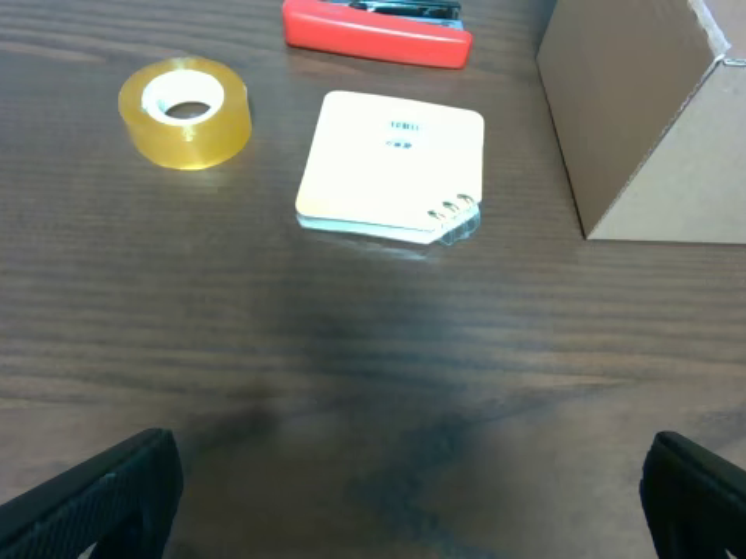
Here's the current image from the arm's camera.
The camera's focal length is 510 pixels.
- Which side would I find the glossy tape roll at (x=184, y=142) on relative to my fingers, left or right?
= left
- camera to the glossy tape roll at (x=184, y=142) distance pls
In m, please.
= 0.222
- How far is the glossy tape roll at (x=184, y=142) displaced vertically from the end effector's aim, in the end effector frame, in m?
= 0.029 up
